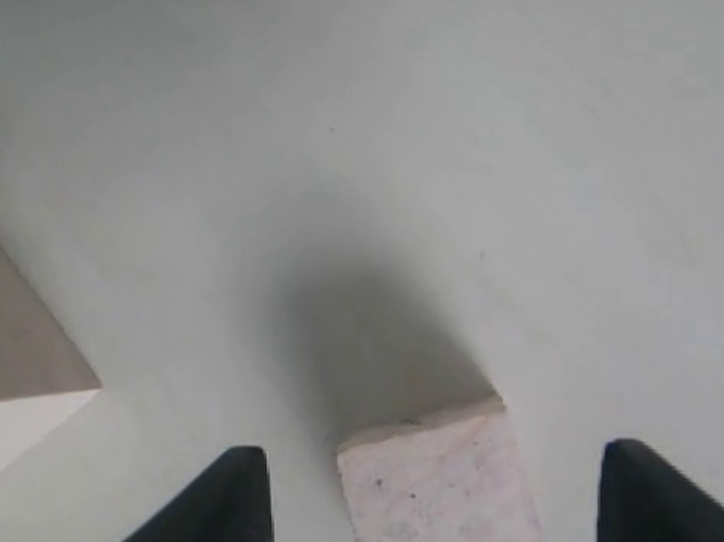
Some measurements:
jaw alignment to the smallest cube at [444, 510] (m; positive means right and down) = (+0.003, +0.028)
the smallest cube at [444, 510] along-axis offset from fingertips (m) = 0.035
